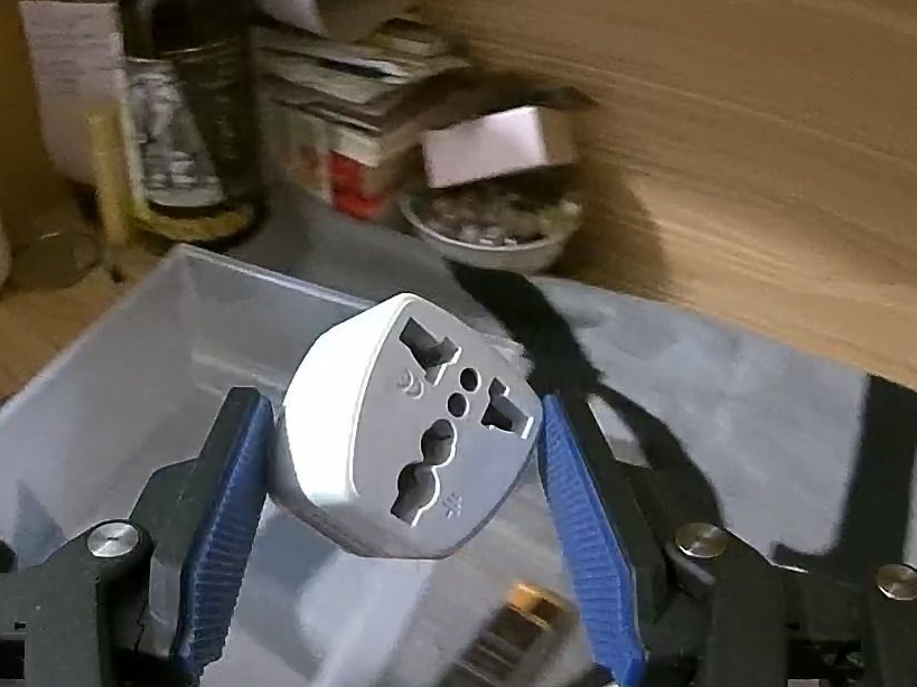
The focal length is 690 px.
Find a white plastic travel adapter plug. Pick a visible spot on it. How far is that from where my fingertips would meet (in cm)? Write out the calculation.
Where the fingertips would meet: pixel (407, 432), depth ≈ 12.9 cm
White plastic travel adapter plug: pixel (414, 429), depth ≈ 10.4 cm
Forward = object depth − fingertip depth = 10.4 − 12.9 = -2.5 cm
Right of the fingertips ≈ 0.1 cm
Down from the fingertips ≈ -0.8 cm
Distance = √(forward² + right² + down²) = √((-2.5)² + 0.1² + (-0.8)²) = 2.6 cm
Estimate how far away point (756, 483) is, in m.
0.283
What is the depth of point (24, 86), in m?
0.444
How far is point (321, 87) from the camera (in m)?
0.370
